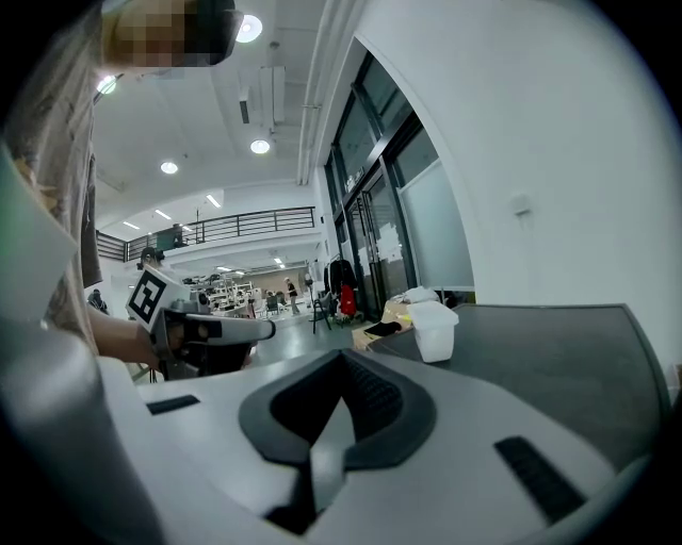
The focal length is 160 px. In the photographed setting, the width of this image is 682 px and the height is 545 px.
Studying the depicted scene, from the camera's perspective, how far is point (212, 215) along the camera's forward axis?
4.57 meters

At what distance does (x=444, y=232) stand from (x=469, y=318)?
3.894 ft

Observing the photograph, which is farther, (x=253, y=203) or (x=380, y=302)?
(x=253, y=203)

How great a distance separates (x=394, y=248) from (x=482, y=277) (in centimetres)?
134.1

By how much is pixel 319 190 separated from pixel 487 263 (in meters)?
4.62

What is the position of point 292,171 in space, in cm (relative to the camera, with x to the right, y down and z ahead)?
(-166.1, -344.8, 498.4)

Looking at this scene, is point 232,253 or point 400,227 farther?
point 232,253

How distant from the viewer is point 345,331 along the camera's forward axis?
9.474 ft

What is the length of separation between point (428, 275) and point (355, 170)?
8.449 ft

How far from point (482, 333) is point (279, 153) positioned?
5911 mm

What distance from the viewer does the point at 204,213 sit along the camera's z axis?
4.50 meters

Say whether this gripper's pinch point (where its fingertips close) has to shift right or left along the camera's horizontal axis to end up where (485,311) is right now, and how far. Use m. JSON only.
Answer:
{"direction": "right", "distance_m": 0.480}

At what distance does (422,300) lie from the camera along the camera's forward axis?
130.9 centimetres

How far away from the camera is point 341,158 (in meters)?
3.52

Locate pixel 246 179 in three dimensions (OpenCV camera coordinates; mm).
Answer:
(-3271, -3195, 4726)

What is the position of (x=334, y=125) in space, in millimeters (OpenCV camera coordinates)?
(-138, -3369, 2965)

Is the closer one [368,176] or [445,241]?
[445,241]

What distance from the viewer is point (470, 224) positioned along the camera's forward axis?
0.79m

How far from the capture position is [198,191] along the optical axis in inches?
170.32

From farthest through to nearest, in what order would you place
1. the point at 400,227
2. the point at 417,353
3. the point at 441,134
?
the point at 400,227 → the point at 441,134 → the point at 417,353

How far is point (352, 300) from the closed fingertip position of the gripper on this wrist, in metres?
3.08

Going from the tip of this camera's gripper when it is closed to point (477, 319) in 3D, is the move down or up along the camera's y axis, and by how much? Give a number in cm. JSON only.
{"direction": "down", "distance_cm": 9.2}

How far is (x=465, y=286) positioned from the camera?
1.19 metres

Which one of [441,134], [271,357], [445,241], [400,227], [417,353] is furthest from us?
[271,357]

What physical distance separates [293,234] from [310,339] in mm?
3302

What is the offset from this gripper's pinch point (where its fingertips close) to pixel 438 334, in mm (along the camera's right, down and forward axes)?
(181, 61, 140)

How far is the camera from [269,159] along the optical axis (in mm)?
4301
